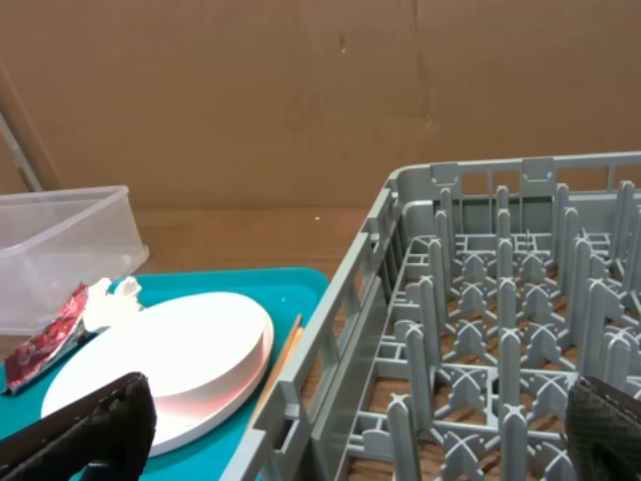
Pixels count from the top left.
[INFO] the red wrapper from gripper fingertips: 0.44 m
